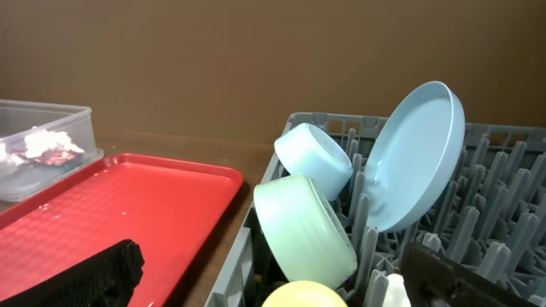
Of the pair the point at (x=395, y=193) and the point at (x=336, y=124), the one farther out is the point at (x=336, y=124).
Of the point at (x=101, y=235) and the point at (x=36, y=69), the one nearer the lens is the point at (x=101, y=235).
The camera is separated from the point at (x=222, y=219) by 40.5 cm.
Along the optical axis, the point at (x=86, y=21) is offset behind the point at (x=245, y=168) by 8.7 cm.
